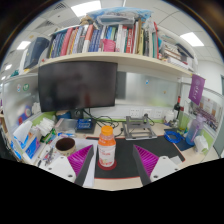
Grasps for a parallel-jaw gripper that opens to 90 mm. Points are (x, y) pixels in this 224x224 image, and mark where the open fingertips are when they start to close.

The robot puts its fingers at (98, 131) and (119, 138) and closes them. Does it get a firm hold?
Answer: Yes

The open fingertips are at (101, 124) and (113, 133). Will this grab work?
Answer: No

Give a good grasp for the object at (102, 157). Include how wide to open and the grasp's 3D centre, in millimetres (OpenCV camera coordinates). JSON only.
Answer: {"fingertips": [[96, 140], [115, 132]], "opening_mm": 80, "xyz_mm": [-21, 86, 297]}

